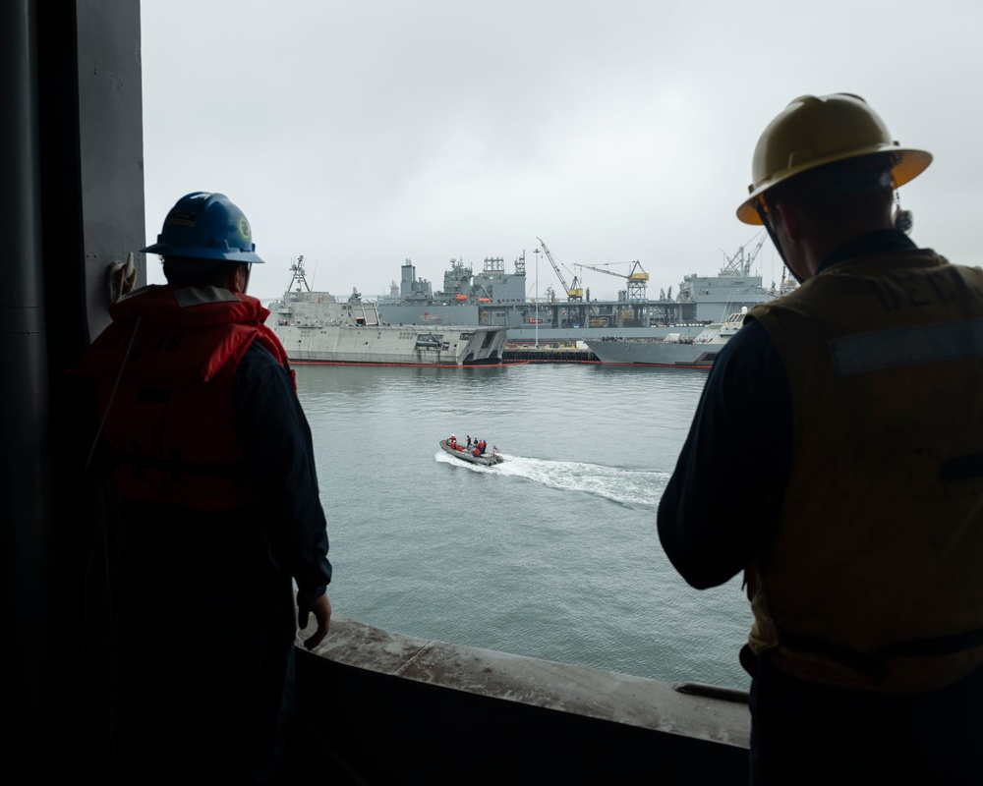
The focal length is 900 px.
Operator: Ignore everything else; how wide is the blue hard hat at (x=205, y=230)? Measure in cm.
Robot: About 22 cm across.
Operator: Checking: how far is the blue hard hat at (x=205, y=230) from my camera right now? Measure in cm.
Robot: Depth: 222 cm.
